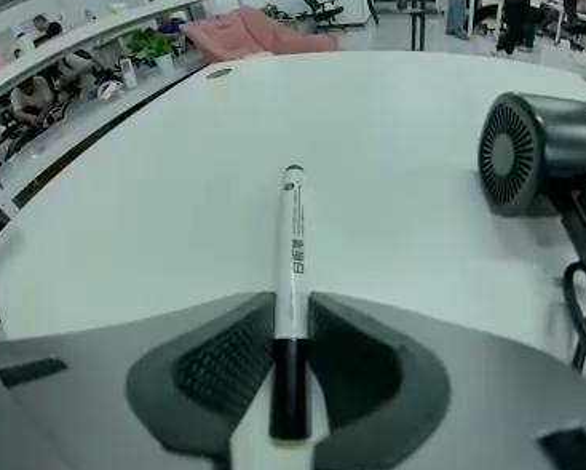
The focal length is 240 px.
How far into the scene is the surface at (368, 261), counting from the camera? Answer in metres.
roughly 0.135 metres
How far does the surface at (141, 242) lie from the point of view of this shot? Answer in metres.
roughly 0.171 metres
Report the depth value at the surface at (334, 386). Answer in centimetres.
roughly 9.4 centimetres
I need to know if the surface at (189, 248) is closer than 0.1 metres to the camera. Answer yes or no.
no
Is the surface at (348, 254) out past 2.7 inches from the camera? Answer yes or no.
yes
